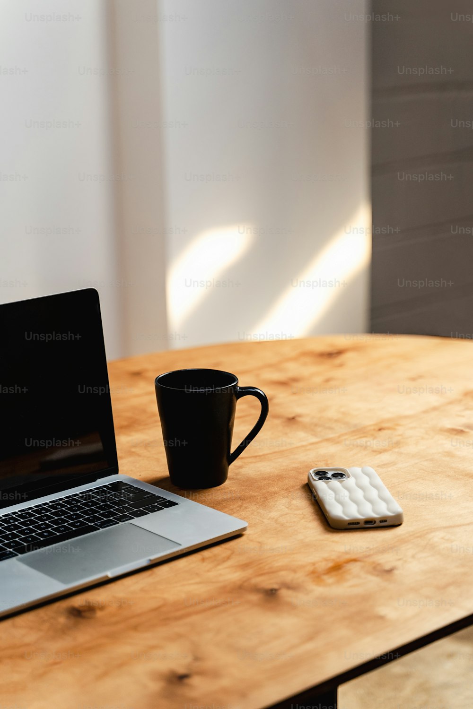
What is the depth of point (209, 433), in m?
0.853
